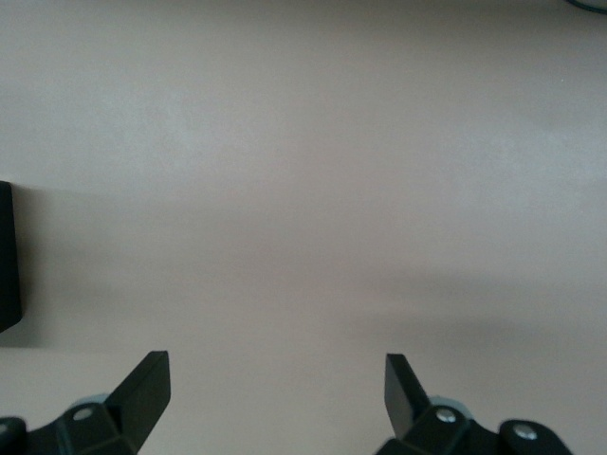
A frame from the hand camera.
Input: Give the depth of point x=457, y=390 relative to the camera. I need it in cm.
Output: 56.8 cm.
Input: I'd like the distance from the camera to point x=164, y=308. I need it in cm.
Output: 56.7 cm.
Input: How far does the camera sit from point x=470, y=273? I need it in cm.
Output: 54.9 cm.
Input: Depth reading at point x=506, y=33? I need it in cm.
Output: 51.2 cm.
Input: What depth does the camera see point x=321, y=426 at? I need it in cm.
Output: 58.1 cm.
